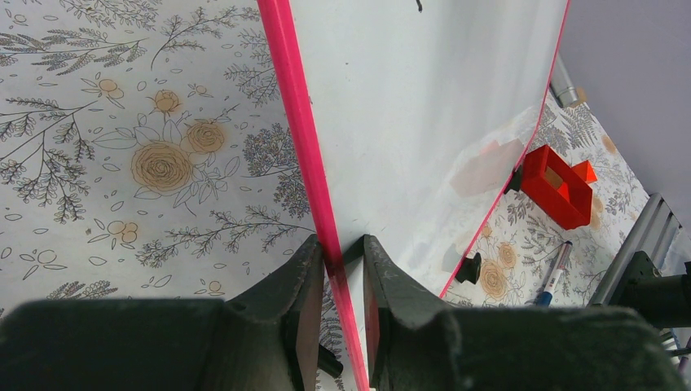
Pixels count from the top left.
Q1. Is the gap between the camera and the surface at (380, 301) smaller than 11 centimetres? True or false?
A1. true

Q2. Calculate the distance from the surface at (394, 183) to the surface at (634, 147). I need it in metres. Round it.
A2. about 0.74 metres

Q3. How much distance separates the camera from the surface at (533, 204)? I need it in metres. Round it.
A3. about 0.45 metres

